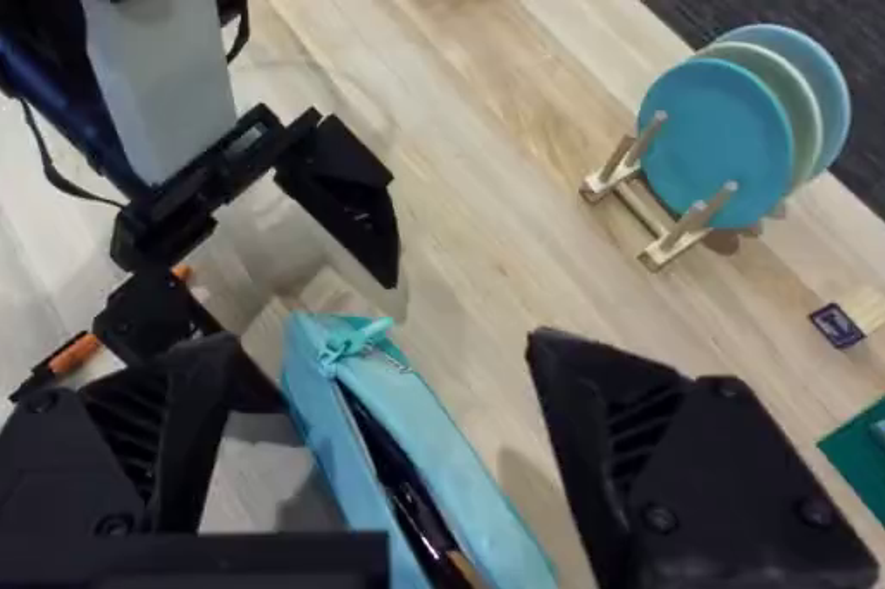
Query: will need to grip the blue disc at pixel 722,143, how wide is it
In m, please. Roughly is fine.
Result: Roughly 0.09 m.
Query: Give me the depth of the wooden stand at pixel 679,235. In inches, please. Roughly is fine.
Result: Roughly 17 in.
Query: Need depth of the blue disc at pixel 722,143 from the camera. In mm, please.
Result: Roughly 404 mm.
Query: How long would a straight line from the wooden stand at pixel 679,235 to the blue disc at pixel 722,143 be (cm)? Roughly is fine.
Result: Roughly 6 cm.
